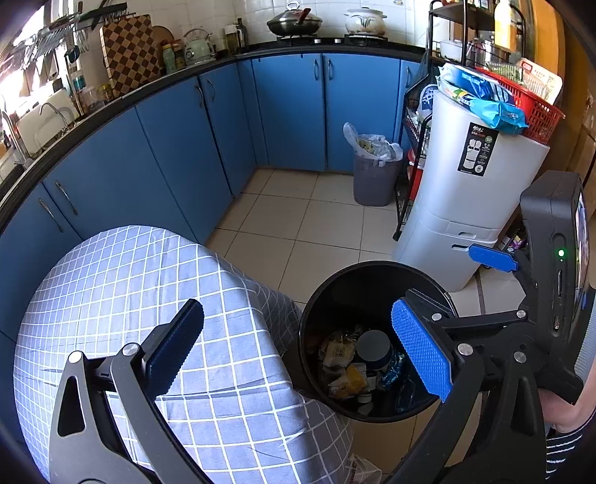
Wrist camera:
1. Estimate the camera's range to the point at column 222, row 149.
About 1.023 meters.
2. Which is farther from the spot the photo was taken from, the point at column 323, row 211 or the point at column 183, row 274?
The point at column 323, row 211.
3. What is the distance between the camera and the point at column 256, row 339?
About 0.188 meters.
4. From this vantage point, how far off is the point at column 378, row 108?
About 0.972 meters.
